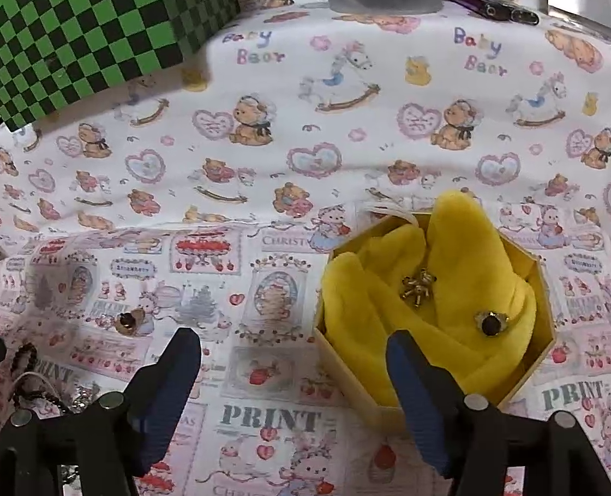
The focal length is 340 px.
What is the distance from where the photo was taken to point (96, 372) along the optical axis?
187mm

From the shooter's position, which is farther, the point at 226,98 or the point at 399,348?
the point at 226,98

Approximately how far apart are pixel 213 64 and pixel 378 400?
197 millimetres

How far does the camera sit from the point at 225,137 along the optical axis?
0.699ft

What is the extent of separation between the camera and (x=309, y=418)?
0.16 metres

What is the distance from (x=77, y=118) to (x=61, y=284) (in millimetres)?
149

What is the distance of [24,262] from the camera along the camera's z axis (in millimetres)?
257

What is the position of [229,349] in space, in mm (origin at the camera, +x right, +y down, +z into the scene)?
(-45, 61, 192)

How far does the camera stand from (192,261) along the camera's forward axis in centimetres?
23.1

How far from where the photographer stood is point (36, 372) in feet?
0.60

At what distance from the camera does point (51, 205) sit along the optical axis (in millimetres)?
277

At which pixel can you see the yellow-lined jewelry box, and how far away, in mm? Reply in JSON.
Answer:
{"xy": [434, 319], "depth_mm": 173}

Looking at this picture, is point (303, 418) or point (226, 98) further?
point (226, 98)

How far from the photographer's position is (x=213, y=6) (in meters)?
0.18

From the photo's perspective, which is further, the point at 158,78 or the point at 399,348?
the point at 158,78

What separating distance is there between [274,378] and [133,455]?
123mm

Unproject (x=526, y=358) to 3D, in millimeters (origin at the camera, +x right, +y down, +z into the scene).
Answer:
(105, 52, 127)

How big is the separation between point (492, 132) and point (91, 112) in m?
0.28
